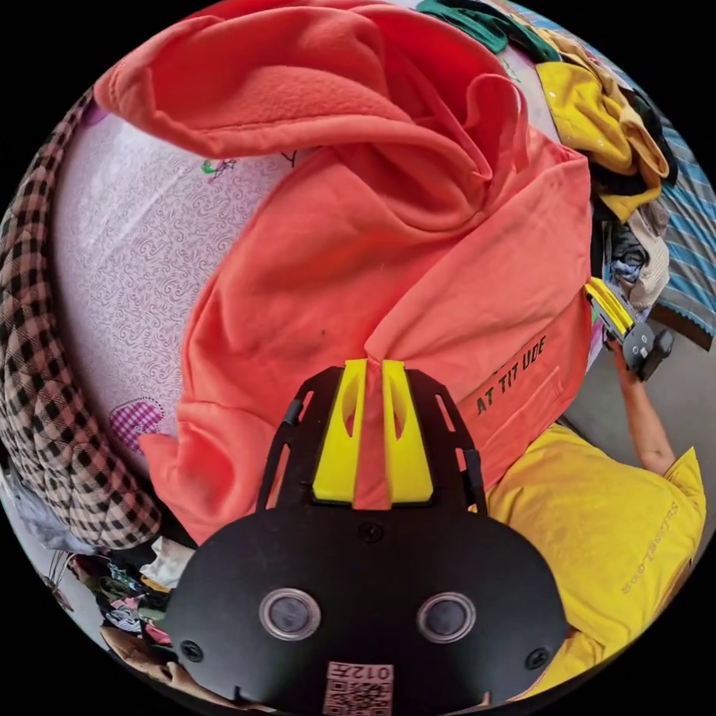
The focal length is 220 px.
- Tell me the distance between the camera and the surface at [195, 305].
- Around 12.4 cm.
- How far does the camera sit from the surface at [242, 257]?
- 10.6 cm.
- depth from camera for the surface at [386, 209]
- About 11.3 cm.
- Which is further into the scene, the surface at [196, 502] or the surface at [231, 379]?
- The surface at [231, 379] is the farther one.
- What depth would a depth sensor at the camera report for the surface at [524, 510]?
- 26.9 cm, roughly.
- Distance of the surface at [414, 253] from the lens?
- Around 14.6 cm.
